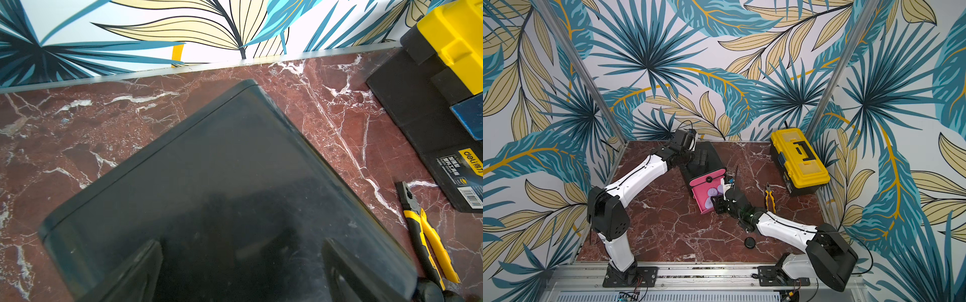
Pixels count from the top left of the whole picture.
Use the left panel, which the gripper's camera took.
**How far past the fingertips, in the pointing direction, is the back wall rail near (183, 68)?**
roughly 33.2 cm

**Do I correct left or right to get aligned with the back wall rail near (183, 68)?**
left

